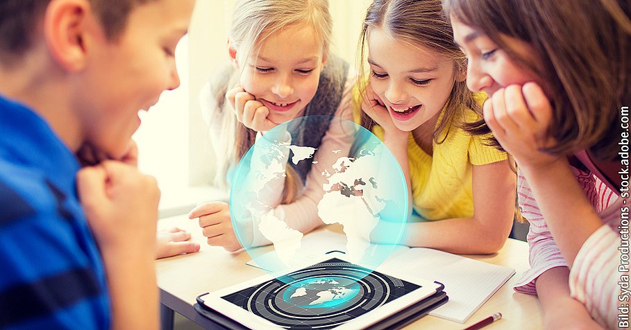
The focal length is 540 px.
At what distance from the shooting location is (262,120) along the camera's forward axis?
131 cm

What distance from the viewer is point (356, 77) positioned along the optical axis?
4.65 ft

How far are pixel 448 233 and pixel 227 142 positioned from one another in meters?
0.65

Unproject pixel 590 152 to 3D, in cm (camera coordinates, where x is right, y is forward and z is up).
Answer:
(44, 87, 2)

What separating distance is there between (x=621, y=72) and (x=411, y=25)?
50cm

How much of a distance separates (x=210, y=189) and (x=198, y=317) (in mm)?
1511

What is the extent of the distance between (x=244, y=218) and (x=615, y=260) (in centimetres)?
61

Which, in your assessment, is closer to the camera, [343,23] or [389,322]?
[389,322]

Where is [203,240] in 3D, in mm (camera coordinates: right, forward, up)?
(-273, 1315, -183)

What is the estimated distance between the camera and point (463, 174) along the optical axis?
137 cm

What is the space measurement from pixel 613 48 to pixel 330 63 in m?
0.79

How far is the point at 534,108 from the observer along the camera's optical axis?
76 cm

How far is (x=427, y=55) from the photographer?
1167 millimetres

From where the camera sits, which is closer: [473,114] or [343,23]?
[473,114]

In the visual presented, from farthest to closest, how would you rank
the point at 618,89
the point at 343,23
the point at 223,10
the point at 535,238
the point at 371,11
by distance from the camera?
the point at 343,23, the point at 223,10, the point at 371,11, the point at 535,238, the point at 618,89

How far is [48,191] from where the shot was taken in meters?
0.53

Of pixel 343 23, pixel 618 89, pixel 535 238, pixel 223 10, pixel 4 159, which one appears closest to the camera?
pixel 4 159

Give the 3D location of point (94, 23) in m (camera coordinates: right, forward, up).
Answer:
(-0.23, 0.57, 0.15)

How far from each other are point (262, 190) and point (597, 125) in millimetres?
552

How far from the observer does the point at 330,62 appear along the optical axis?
1426mm

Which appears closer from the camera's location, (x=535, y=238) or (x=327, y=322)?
(x=327, y=322)

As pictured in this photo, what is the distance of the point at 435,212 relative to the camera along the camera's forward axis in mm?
1441

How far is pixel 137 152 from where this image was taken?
0.72 m
